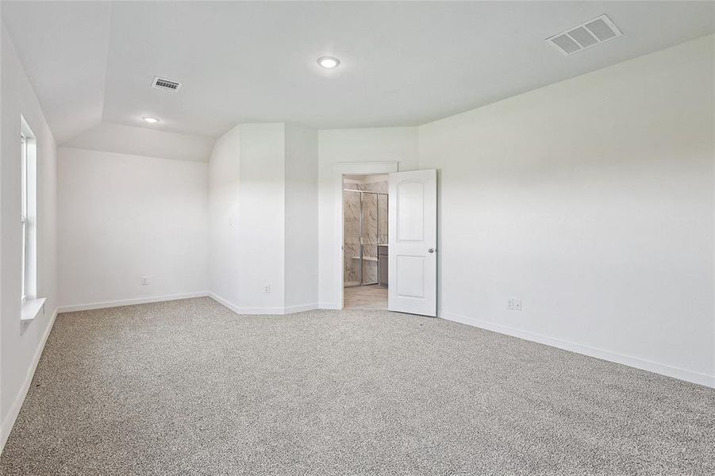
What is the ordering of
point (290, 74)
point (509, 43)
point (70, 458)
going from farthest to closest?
1. point (290, 74)
2. point (509, 43)
3. point (70, 458)

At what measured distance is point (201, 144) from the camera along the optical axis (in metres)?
5.64

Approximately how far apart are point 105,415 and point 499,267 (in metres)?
3.62

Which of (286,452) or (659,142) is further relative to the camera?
(659,142)

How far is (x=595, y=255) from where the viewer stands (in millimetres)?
3334

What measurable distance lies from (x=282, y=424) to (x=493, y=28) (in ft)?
9.32

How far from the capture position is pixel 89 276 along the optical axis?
5191 millimetres

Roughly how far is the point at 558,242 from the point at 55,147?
5812 millimetres

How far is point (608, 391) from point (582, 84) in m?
2.56

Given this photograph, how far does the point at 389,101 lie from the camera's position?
13.2 feet

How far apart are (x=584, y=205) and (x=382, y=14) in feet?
7.87

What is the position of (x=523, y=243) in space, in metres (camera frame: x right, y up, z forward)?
(1.69, -0.05, 3.88)

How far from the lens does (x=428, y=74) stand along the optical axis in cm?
331

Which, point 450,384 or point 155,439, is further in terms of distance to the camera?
point 450,384

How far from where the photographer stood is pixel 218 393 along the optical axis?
261 centimetres

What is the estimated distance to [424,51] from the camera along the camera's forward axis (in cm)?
288

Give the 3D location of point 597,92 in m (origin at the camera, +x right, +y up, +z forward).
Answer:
(2.08, 1.26, 3.29)

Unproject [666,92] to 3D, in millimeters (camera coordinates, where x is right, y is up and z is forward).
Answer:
(2374, 1120, 2930)

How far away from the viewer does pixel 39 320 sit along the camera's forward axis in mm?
3373

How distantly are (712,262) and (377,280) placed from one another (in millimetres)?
5502

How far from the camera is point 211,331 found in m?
4.12

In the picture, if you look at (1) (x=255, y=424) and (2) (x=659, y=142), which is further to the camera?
(2) (x=659, y=142)

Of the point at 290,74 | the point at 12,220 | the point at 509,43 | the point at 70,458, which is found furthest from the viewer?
the point at 290,74
